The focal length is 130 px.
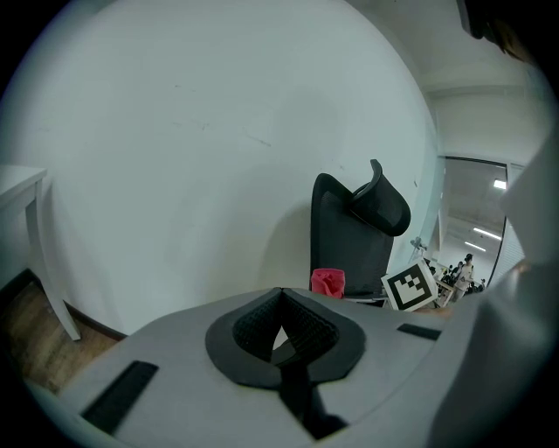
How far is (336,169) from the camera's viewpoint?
1.317ft

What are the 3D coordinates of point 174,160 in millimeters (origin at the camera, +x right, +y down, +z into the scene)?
(-245, -145, 239)

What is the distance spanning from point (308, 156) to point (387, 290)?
0.366 meters

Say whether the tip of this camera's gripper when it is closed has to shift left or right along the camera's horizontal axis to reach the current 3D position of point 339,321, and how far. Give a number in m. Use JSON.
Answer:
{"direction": "right", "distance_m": 0.023}

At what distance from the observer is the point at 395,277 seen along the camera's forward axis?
147mm

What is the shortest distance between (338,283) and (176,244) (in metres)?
0.389

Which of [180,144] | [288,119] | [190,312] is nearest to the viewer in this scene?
[190,312]

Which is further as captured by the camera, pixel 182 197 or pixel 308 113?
pixel 308 113

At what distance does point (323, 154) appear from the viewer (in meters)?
0.371

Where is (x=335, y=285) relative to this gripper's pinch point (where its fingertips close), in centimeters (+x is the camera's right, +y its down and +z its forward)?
(10.3, 7.2, 12.8)

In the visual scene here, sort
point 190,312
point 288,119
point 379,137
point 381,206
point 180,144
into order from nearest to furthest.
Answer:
point 190,312 → point 180,144 → point 288,119 → point 381,206 → point 379,137

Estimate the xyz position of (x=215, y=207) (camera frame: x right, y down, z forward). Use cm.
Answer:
(-15.8, -3.8, 30.1)

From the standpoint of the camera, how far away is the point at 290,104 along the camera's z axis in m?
0.297

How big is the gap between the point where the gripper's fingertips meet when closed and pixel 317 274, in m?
0.159

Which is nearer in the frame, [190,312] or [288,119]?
[190,312]

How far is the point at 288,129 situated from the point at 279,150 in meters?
0.068

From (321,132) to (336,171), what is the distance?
0.436ft

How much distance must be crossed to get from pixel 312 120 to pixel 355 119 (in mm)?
216

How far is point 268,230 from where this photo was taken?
0.365 m

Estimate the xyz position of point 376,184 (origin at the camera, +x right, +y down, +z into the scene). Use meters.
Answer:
(0.212, -0.086, 0.246)

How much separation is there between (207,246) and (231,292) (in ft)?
0.550

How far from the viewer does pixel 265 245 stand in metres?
0.373

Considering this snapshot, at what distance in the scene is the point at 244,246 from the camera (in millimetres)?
352

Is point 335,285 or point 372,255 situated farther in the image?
point 372,255

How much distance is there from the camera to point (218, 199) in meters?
0.299

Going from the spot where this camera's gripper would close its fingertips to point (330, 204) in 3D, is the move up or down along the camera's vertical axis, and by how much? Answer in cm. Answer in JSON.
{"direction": "up", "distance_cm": 10.1}

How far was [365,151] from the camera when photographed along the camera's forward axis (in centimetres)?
43.2
